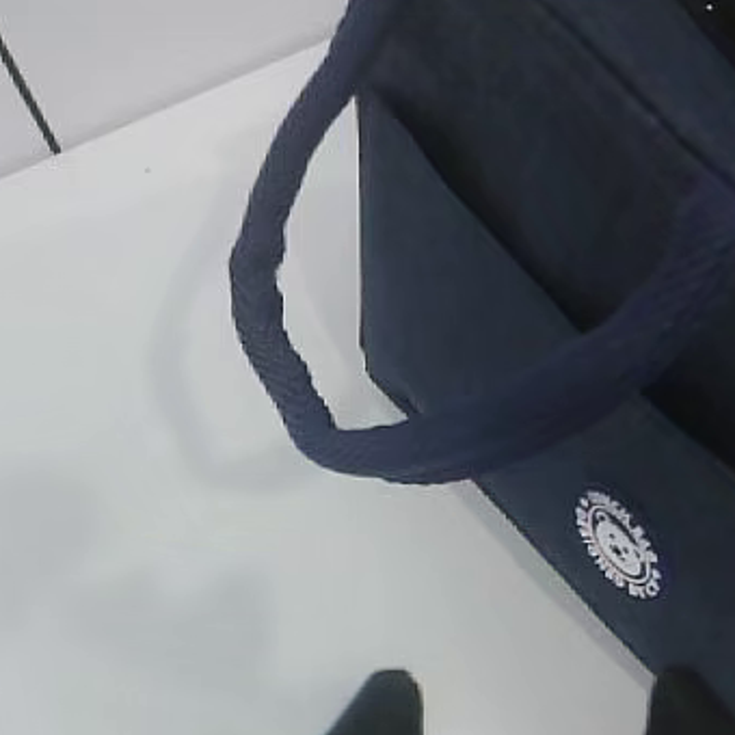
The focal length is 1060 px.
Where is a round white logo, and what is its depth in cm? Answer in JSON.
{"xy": [615, 541], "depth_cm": 28.4}
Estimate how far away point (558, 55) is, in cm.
21.9
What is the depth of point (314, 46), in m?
0.525
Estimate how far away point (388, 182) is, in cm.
29.2
